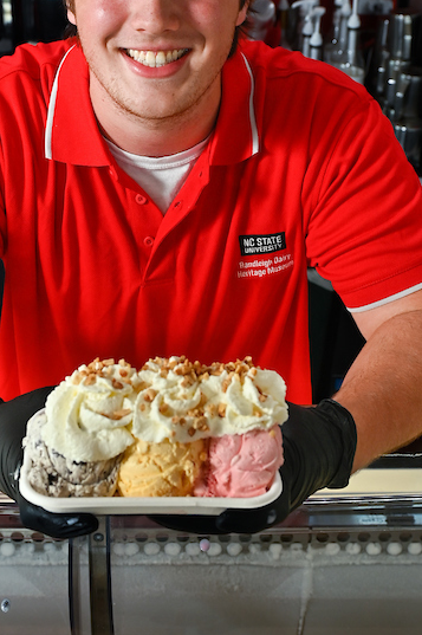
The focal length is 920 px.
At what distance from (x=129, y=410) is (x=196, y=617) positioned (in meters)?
0.53

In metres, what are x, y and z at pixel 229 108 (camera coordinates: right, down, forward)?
(0.04, -0.43, 1.90)

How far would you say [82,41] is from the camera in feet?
5.77

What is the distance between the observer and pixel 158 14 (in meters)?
1.65

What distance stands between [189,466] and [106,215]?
3.05ft

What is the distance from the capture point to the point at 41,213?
1.88 metres

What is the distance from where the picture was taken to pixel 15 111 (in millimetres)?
1857

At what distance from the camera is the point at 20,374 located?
2.06 meters

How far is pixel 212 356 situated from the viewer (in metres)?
2.07

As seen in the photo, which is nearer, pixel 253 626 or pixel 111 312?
pixel 253 626

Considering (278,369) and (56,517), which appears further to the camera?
(278,369)

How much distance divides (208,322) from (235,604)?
71 cm

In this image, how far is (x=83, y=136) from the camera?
1.84m

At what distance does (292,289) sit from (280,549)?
0.76m

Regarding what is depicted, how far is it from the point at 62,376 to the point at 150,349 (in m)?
0.21

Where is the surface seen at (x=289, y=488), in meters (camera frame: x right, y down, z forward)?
(0.10, 0.21, 1.14)

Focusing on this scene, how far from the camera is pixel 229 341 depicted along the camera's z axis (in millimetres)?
2062

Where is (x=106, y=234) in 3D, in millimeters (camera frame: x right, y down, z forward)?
(-217, -173, 1906)

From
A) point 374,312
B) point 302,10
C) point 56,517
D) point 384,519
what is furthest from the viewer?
point 302,10

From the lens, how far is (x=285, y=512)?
1.14 m

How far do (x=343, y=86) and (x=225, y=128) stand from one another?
0.29 metres

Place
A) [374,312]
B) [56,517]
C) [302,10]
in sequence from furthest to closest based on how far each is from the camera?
[302,10], [374,312], [56,517]

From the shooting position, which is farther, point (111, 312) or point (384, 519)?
point (111, 312)
